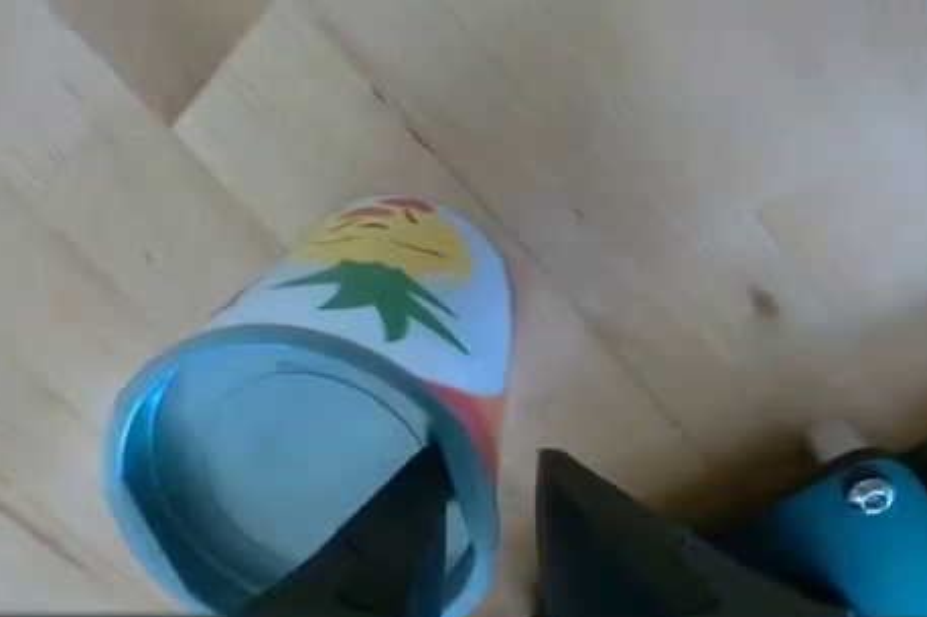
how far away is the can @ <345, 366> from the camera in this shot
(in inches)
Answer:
About 3.7 inches
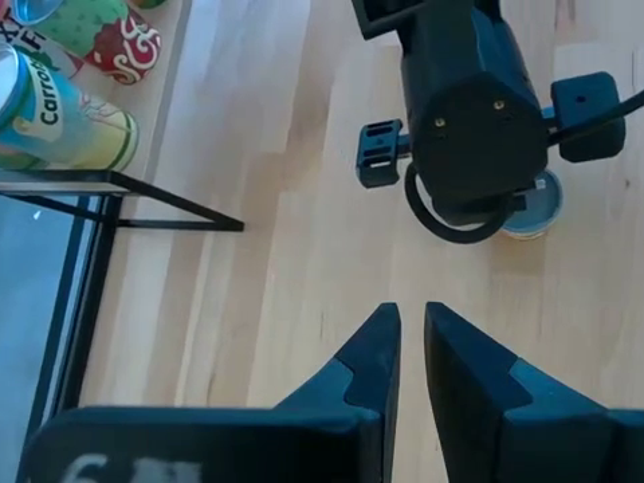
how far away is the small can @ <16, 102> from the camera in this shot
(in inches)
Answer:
About 11.5 inches
